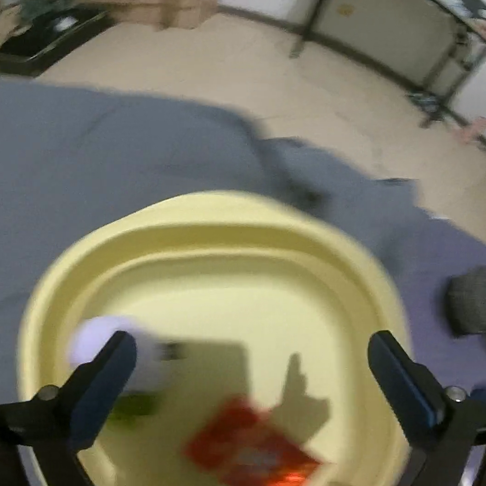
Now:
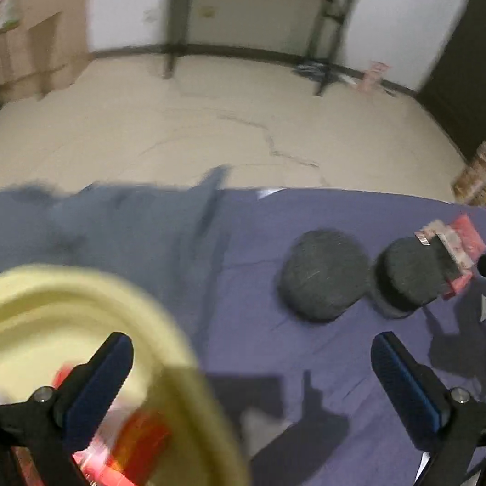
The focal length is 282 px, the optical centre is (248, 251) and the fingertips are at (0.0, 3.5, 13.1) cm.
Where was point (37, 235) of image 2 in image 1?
[248, 166]
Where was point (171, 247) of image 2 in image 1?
[388, 233]
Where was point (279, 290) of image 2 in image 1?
[441, 301]
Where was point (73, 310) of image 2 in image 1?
[301, 263]
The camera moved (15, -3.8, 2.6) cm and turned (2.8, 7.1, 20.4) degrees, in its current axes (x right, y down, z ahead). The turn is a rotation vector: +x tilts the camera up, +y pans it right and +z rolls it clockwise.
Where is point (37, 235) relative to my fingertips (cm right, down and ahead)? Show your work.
Match in image 1: (248, 166)
Lens distortion: too large to triangulate
Estimated depth ≈ 20.8 cm
Right of the camera ≈ -19.7 cm
Down from the camera ≈ -1.4 cm
Offset = (right, down, depth) - fingertips = (-19.7, -1.4, 20.8) - (0.0, 3.5, 13.1) = (-19.7, -4.9, 7.7) cm
If I closed now, would that point be between the fingertips? no
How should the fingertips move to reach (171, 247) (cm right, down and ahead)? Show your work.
Match in image 1: (388, 233)
Lens distortion: too large to triangulate
Estimated depth ≈ 22.4 cm
Right of the camera ≈ -6.4 cm
Down from the camera ≈ -0.3 cm
Offset = (right, down, depth) - fingertips = (-6.4, -0.3, 22.4) - (0.0, 3.5, 13.1) = (-6.4, -3.8, 9.3) cm
If I closed now, would that point be between the fingertips? no
